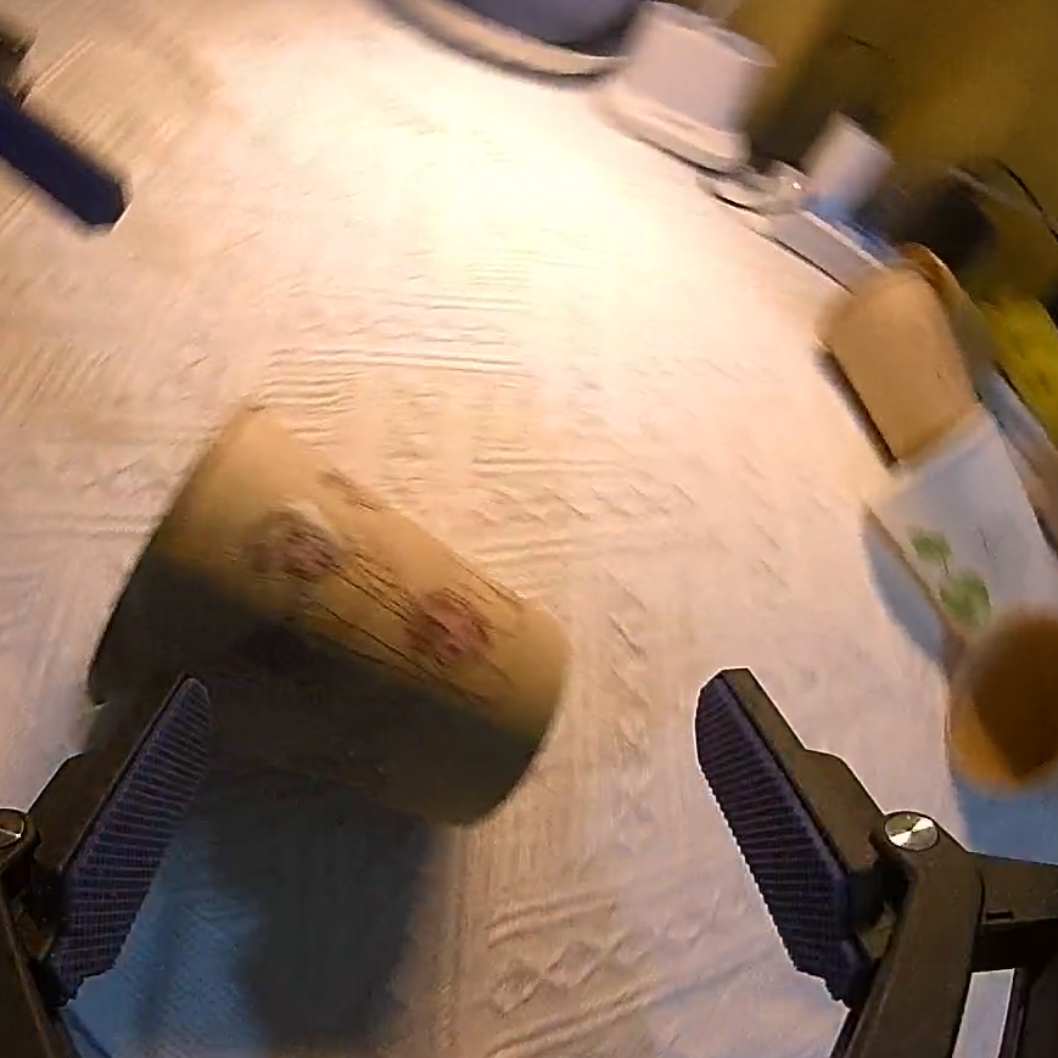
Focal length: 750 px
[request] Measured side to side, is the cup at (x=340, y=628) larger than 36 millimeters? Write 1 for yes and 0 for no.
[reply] 1
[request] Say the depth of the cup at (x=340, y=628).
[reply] 0.128 meters
